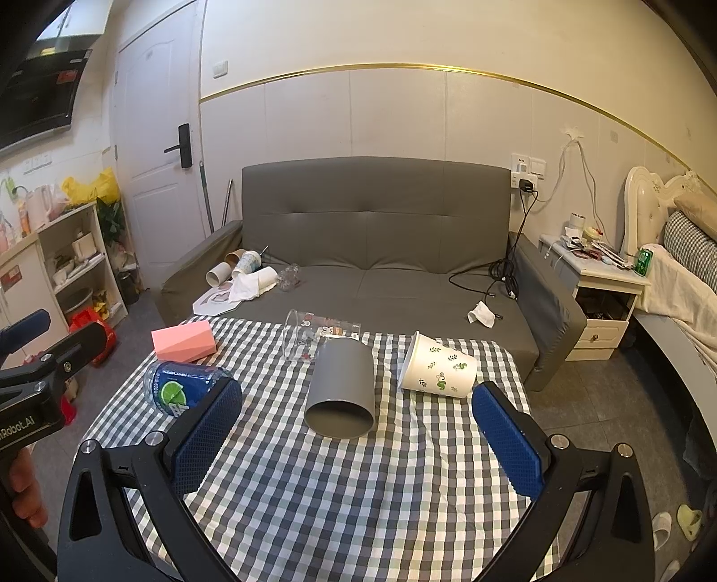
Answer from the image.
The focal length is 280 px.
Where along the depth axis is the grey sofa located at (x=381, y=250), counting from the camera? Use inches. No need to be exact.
The depth is 43 inches.

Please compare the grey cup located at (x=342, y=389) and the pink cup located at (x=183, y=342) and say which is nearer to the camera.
The grey cup is closer.

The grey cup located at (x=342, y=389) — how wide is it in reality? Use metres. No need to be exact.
Looks like 0.07 metres.

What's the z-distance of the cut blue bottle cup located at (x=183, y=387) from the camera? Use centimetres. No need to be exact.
Depth: 25 centimetres.

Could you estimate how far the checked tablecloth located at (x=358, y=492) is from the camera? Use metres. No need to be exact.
0.22 metres.

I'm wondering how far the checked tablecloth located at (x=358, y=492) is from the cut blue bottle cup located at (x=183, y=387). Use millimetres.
Roughly 213 millimetres.

